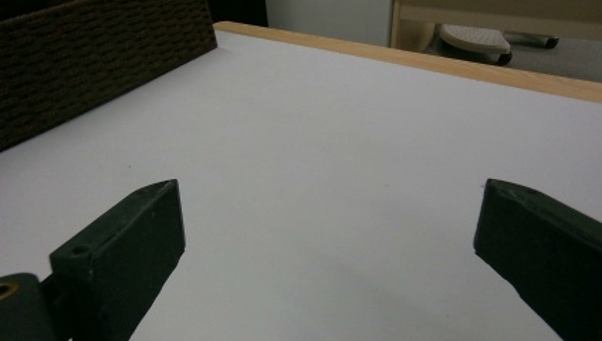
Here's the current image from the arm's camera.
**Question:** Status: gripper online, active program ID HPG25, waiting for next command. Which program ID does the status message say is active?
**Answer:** HPG25

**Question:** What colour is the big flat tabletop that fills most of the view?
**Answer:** White

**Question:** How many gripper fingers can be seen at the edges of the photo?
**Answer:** Two

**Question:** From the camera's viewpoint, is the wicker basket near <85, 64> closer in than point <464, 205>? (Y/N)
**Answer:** N

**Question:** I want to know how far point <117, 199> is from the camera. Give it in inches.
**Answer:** 11.3 in

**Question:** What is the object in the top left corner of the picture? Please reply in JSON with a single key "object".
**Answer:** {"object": "dark brown woven basket"}

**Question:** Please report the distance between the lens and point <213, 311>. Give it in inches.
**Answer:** 7.9 in

